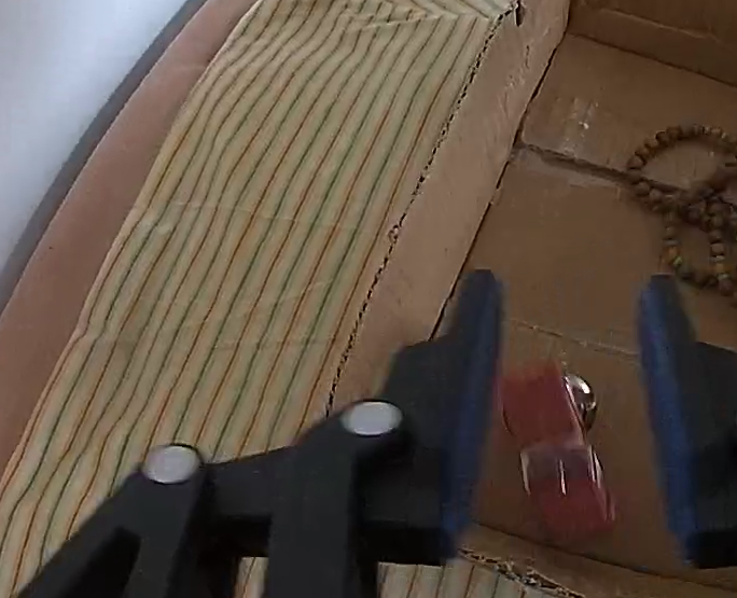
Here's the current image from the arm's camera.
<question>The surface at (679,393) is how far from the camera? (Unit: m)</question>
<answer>About 0.084 m</answer>
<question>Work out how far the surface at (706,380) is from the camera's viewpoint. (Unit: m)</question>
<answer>About 0.085 m</answer>
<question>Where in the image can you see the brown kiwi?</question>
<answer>Not in frame</answer>
